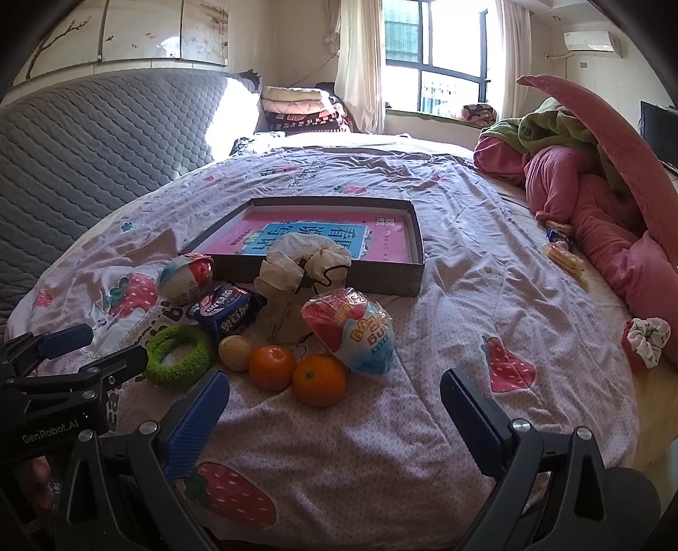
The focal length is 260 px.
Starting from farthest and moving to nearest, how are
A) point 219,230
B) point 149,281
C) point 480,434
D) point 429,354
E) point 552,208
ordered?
1. point 552,208
2. point 219,230
3. point 149,281
4. point 429,354
5. point 480,434

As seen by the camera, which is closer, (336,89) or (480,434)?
(480,434)

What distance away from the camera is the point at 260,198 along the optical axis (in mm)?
461

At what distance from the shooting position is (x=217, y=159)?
1112mm

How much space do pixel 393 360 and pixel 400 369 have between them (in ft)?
0.036

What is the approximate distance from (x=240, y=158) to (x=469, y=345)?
100.2 cm

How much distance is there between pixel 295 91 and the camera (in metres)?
1.495

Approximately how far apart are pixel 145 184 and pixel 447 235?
97.7 centimetres

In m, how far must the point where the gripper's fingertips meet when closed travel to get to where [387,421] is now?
0.069

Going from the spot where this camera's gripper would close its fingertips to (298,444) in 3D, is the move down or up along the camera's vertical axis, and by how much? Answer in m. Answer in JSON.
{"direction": "down", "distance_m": 0.060}

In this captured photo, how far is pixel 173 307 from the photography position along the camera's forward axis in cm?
25.1

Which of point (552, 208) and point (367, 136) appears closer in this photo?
point (552, 208)

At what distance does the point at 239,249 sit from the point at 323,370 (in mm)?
250

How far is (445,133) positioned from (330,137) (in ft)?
5.972

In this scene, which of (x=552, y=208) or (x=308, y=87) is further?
(x=308, y=87)

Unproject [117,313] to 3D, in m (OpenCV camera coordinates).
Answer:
(-0.292, 0.021, 0.256)

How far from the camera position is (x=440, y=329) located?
224 millimetres

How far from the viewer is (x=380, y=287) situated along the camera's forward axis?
10.45 inches

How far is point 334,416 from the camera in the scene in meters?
0.167

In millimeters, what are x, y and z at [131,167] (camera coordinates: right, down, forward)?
(-714, -450, 609)

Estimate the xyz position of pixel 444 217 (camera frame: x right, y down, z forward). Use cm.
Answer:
(19.7, -14.5, 43.1)

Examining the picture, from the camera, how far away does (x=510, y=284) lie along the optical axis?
0.282 meters

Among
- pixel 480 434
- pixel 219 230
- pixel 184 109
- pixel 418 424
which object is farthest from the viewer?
pixel 184 109

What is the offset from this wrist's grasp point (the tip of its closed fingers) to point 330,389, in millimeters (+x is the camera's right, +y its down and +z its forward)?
(-5, 26, 41)

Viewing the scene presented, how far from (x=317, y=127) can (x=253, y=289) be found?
1901mm

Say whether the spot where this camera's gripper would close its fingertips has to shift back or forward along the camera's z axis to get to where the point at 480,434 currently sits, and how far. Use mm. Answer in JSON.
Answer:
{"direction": "back", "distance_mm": 61}

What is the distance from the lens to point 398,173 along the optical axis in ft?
2.183
